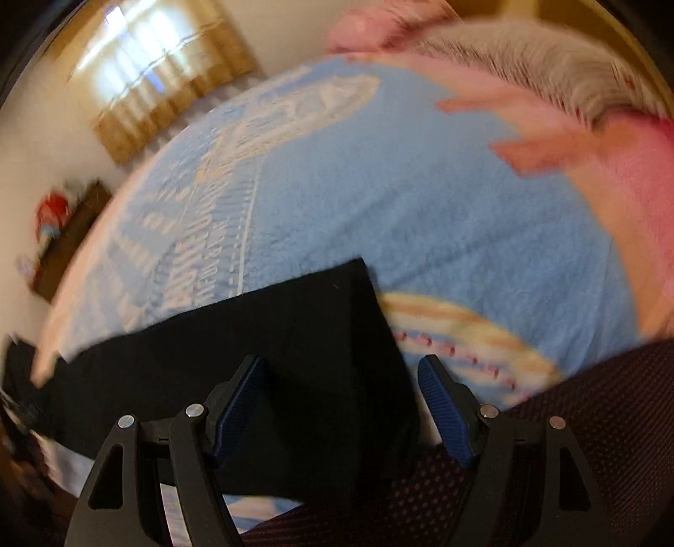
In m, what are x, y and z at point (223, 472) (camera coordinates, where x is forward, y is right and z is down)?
(0.109, -0.065, 0.104)

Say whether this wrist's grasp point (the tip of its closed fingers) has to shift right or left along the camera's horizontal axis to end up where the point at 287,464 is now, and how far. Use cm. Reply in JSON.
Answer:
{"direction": "left", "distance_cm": 2.6}

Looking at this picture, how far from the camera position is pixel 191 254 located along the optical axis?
22.4 cm

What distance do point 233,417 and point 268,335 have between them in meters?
0.069

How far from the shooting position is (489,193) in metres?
0.152

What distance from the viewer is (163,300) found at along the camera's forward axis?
20.2 cm

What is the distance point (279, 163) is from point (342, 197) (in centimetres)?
12.4

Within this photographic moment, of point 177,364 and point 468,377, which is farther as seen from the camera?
point 177,364

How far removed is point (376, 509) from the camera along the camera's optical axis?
0.080m

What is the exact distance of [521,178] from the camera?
15.0 centimetres

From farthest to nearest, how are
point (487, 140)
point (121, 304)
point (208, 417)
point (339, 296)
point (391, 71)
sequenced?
1. point (391, 71)
2. point (121, 304)
3. point (487, 140)
4. point (339, 296)
5. point (208, 417)

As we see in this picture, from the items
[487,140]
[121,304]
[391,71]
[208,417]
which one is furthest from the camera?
[391,71]

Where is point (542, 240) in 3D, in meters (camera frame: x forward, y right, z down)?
(0.121, 0.125, -0.030)

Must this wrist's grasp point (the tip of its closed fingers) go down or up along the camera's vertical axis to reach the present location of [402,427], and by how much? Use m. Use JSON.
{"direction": "down", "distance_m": 0.024}

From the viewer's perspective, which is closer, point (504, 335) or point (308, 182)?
point (504, 335)

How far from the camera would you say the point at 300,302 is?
150 millimetres

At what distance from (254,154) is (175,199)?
0.156 meters

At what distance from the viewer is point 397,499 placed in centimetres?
8.1

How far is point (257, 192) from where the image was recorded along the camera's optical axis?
0.242 m

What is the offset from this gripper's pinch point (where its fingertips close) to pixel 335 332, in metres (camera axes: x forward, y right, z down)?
(0.005, -0.003, -0.014)

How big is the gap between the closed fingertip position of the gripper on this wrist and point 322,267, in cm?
6.1

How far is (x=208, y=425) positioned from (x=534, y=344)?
5.47 inches

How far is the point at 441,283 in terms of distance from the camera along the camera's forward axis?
13.1cm

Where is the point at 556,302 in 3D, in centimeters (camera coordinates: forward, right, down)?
(10.1, 11.4, 0.7)

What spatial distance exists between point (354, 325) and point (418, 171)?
0.445 feet

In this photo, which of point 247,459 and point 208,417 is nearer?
point 208,417

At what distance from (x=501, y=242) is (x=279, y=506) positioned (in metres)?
0.189
